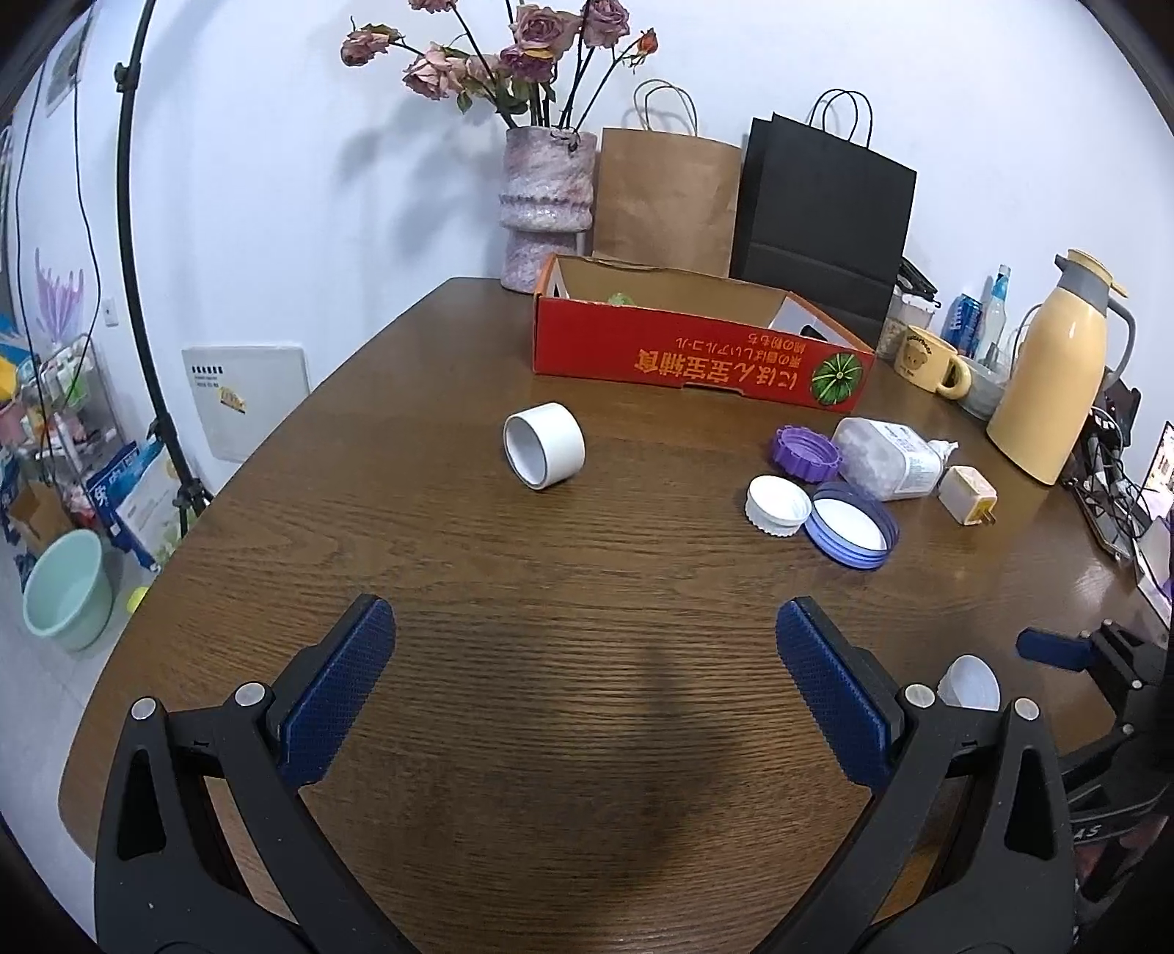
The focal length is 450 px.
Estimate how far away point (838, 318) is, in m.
0.563
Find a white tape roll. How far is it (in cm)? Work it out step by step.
Location: (544, 439)
Endpoints: (528, 410), (560, 481)
Size in pixels = sqrt((560 - 528)^2 + (481 - 410)^2) = 78 px
Real size ≈ 4.1 cm
Distance from the camera = focal length * real size / size in pixels = 450 * 4.1 / 78 = 23.7 cm
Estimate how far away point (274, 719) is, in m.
0.053
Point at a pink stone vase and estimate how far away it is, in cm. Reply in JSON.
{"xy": [548, 190], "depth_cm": 48.5}
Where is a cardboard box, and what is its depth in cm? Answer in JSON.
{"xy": [695, 329], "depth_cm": 34.7}
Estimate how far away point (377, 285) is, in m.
0.678
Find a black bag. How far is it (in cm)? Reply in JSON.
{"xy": [821, 227], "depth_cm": 49.7}
